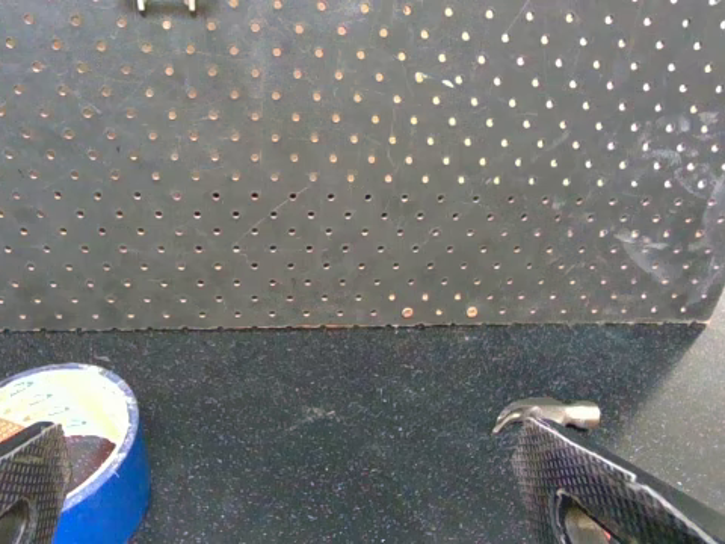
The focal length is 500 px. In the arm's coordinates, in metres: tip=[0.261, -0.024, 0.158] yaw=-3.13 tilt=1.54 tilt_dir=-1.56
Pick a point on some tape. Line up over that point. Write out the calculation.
Tape: pixel (76, 395)
Going straight down, the gripper lands: below the image
Gap right in the image ~ -0.115 m
Gap up in the image ~ 0.122 m
Image right, in the arm's axes = (cos(yaw), sin(yaw)) = (cos(-3.13), sin(-3.13)) = (-1.000, -0.012)
Image up, in the arm's axes = (-sin(yaw), cos(yaw)) = (0.012, -1.000)
Move = gap right * image right + gap up * image up = -0.115 * (-1.000, -0.012) + 0.122 * (0.012, -1.000) = (0.116, -0.121) m
Goal = tip + move = (0.261, -0.024) + (0.116, -0.121) = (0.377, -0.145) m
Distance to move = sqrt(0.116**2 + (-0.121)**2) = 0.168 m
Lined up already (within 0.02 m)? 0.168 >= 0.02, so no
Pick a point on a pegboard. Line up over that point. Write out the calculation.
Pegboard: pixel (274, 163)
Going straight down, the gripper lands: below the image
Gap right in the image ~ -0.017 m
Gap up in the image ~ 0.242 m
Image right, in the arm's axes = (cos(yaw), sin(yaw)) = (cos(-3.13), sin(-3.13)) = (-1.000, -0.012)
Image up, in the arm's axes = (-sin(yaw), cos(yaw)) = (0.012, -1.000)
Move = gap right * image right + gap up * image up = -0.017 * (-1.000, -0.012) + 0.242 * (0.012, -1.000) = (0.020, -0.242) m
Goal = tip + move = (0.261, -0.024) + (0.020, -0.242) = (0.281, -0.266) m
Distance to move = sqrt(0.020**2 + (-0.242)**2) = 0.243 m
Lined up already (within 0.02 m)? 0.243 >= 0.02, so no
